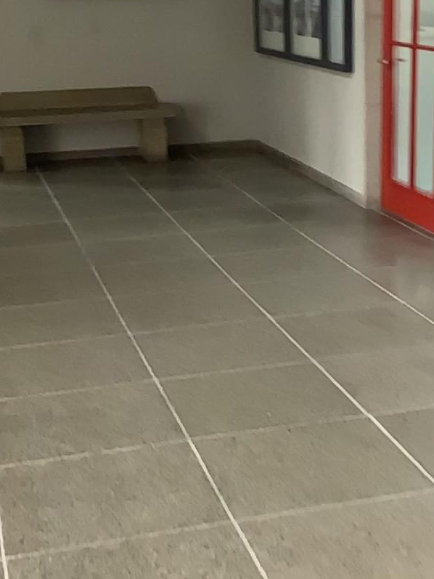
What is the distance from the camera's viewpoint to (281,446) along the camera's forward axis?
4.07 m

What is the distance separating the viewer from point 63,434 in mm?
4272

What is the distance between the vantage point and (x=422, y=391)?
4.49m

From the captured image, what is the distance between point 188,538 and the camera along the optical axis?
343cm
